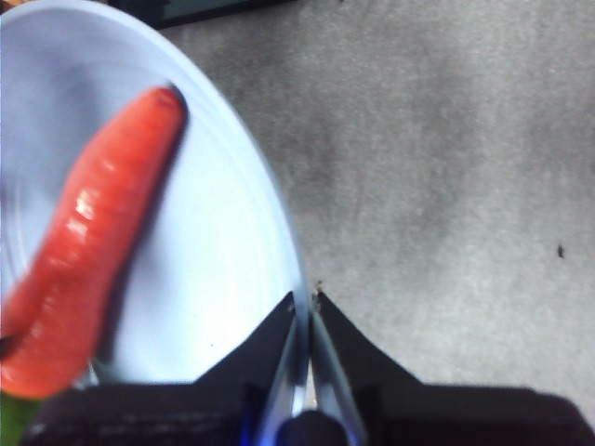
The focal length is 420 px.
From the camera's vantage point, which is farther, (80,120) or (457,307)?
(457,307)

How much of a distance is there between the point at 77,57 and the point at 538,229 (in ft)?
0.673

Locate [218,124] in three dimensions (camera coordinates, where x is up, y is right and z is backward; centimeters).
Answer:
(3.6, -3.2, -15.4)

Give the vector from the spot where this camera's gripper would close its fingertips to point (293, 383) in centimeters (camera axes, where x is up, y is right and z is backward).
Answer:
(-1.3, -0.4, 1.1)

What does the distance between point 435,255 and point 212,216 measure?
11.3cm

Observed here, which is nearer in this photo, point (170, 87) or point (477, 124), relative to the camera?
point (170, 87)

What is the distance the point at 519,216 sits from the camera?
192mm

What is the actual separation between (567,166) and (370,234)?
0.310ft

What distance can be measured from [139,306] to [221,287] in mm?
49

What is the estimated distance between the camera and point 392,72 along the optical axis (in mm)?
218

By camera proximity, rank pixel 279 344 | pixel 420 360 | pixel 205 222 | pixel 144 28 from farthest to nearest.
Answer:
1. pixel 420 360
2. pixel 205 222
3. pixel 144 28
4. pixel 279 344

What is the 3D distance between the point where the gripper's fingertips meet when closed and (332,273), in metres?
0.114

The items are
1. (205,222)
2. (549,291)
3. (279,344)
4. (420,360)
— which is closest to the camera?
(279,344)

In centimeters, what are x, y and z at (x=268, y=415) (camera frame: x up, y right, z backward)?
(-3.6, -0.7, -7.9)

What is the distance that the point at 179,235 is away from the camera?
17.3 cm

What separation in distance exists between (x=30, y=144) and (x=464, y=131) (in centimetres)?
19.9

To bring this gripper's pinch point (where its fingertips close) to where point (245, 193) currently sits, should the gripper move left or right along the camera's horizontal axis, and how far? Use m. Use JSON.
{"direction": "left", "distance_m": 0.023}

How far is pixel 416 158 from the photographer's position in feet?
0.699

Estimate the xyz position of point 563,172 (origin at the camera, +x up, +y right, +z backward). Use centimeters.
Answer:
(2.2, 11.3, -18.4)

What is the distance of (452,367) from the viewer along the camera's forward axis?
0.681ft

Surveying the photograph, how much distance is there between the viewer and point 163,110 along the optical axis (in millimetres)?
159

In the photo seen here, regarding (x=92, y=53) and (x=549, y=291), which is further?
(x=549, y=291)

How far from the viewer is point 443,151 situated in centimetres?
20.7

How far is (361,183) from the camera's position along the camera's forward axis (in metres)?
0.227

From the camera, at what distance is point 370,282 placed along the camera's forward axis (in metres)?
0.226

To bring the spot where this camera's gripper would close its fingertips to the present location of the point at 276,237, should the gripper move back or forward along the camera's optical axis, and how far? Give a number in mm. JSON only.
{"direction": "forward", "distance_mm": 27}
